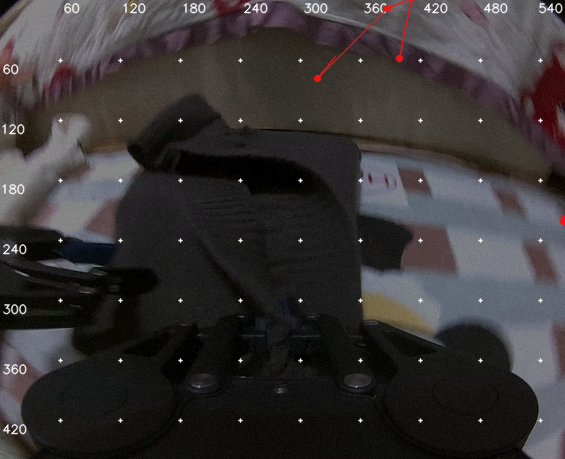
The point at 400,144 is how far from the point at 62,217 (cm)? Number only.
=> 61.0
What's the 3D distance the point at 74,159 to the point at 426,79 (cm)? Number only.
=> 68.5
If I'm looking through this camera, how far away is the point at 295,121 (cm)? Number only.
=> 44.5
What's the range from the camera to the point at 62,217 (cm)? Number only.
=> 32.2
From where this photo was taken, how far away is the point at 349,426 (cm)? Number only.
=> 4.2
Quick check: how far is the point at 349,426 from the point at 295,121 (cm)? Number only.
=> 48.5
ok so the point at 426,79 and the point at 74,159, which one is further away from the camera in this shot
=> point at 74,159
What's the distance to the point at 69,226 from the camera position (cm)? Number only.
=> 30.7
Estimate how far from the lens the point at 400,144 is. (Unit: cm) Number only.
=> 42.6
